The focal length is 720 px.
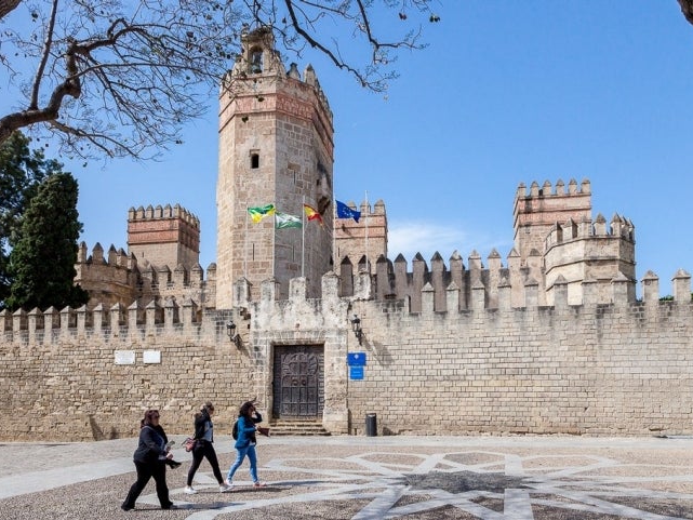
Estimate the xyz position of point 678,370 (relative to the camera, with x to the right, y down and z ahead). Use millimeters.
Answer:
(7352, 2443, 16048)

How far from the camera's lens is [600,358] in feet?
54.2

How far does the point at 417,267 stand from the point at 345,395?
7532 mm

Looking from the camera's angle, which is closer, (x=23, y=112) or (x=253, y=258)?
(x=23, y=112)

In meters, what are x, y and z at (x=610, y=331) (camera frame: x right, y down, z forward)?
(6.04, 1.63, 16.54)

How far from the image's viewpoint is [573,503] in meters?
8.07

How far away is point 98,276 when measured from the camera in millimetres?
29097

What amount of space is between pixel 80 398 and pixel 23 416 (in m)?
2.01

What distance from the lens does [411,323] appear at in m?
17.9

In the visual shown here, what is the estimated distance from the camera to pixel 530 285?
17053 millimetres

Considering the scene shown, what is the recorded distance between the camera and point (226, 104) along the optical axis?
22.8 meters

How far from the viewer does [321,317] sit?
18600 mm

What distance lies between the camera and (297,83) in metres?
22.8

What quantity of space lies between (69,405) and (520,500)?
15.3 meters

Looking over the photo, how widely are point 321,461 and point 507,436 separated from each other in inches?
243

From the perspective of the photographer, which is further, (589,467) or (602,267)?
(602,267)

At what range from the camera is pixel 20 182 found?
31.1m

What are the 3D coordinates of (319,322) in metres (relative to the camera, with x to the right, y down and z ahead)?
(-0.70, 1.63, 18.58)

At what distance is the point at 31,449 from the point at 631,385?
13.8 m

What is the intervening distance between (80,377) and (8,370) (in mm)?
2573

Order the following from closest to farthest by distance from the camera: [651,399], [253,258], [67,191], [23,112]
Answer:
[23,112] → [651,399] → [253,258] → [67,191]

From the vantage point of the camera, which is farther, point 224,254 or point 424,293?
point 224,254

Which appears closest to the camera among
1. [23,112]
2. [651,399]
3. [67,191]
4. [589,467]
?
[23,112]
